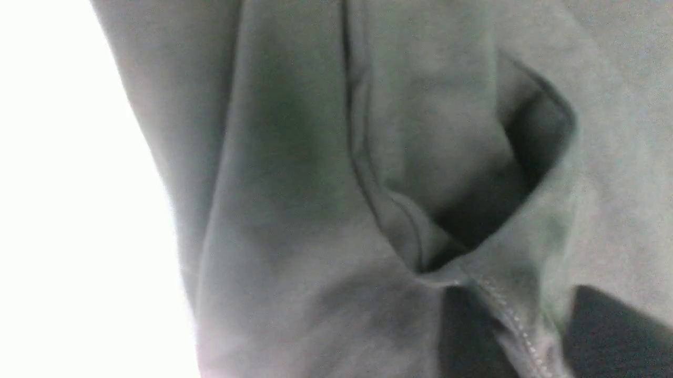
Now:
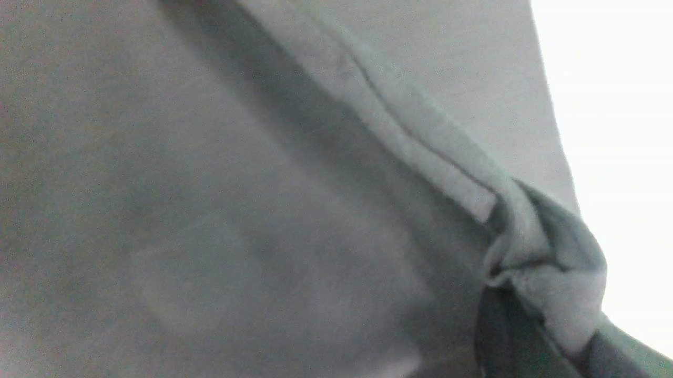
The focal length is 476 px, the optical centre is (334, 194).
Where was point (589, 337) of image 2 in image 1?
on the gripper
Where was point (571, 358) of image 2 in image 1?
on the gripper
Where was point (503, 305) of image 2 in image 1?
on the gripper
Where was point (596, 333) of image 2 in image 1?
on the gripper
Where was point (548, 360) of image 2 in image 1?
on the gripper
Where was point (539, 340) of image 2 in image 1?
on the gripper
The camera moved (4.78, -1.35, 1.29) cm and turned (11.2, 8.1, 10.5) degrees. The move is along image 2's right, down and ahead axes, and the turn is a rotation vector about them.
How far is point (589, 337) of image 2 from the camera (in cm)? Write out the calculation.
Match in image 1: it moves with the camera, so can't triangulate
Depth ≈ 9.4 cm
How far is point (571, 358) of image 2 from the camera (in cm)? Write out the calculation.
Match in image 1: it moves with the camera, so can't triangulate
Depth ≈ 8.8 cm
